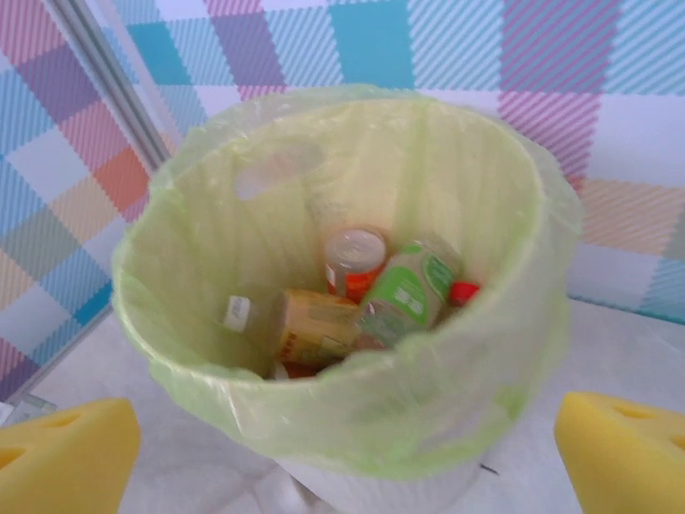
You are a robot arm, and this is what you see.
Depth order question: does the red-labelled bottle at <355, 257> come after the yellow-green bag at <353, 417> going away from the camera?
Yes
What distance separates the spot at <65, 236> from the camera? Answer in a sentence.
In camera coordinates, the spot at <65, 236> has a depth of 68.4 cm.
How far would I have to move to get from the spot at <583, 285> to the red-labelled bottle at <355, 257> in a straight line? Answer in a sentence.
As the crow flies, the spot at <583, 285> to the red-labelled bottle at <355, 257> is 30.7 cm.
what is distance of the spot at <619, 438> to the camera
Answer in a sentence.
The spot at <619, 438> lies at roughly 7.4 cm from the camera.
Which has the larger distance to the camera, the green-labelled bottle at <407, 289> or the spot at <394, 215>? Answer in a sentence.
Ranking the green-labelled bottle at <407, 289> and the spot at <394, 215> by depth, the farther comes out as the spot at <394, 215>.
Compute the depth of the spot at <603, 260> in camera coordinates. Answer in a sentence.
The camera sees the spot at <603, 260> at a depth of 47.5 cm.
